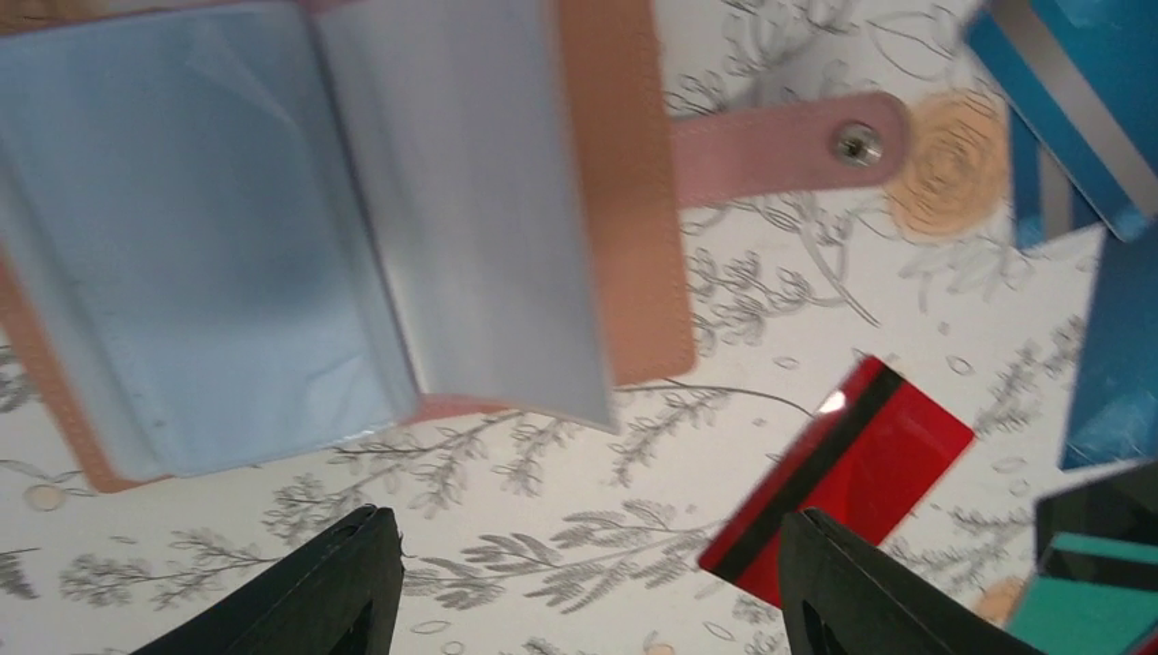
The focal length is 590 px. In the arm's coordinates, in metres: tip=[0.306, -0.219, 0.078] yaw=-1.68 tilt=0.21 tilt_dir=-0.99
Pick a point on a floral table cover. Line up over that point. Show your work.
Floral table cover: pixel (560, 517)
Where the gripper would land: (558, 408)
Gap right in the image ~ 0.001 m
Gap up in the image ~ -0.046 m
Image right, in the arm's axes = (cos(yaw), sin(yaw)) = (cos(-1.68), sin(-1.68)) = (-0.109, -0.994)
Image up, in the arm's axes = (-sin(yaw), cos(yaw)) = (0.994, -0.109)
Move = gap right * image right + gap up * image up = 0.001 * (-0.109, -0.994) + (-0.046) * (0.994, -0.109) = (-0.046, 0.004) m
Goal = tip + move = (0.306, -0.219) + (-0.046, 0.004) = (0.260, -0.215) m
Length of the move = sqrt((-0.046)**2 + 0.004**2) = 0.046 m
Lined up to begin with (within 0.02 m)? 0.046 >= 0.02, so no
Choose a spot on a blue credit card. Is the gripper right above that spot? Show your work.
Blue credit card: pixel (1054, 212)
Where the gripper would land: (558, 408)
Gap right in the image ~ 0.146 m
Gap up in the image ~ 0.039 m
Image right, in the arm's axes = (cos(yaw), sin(yaw)) = (cos(-1.68), sin(-1.68)) = (-0.109, -0.994)
Image up, in the arm's axes = (-sin(yaw), cos(yaw)) = (0.994, -0.109)
Move = gap right * image right + gap up * image up = 0.146 * (-0.109, -0.994) + 0.039 * (0.994, -0.109) = (0.023, -0.149) m
Goal = tip + move = (0.306, -0.219) + (0.023, -0.149) = (0.329, -0.368) m
Length of the move = sqrt(0.023**2 + (-0.149)**2) = 0.151 m
Lined up (within 0.02 m)? 0.151 >= 0.02, so no
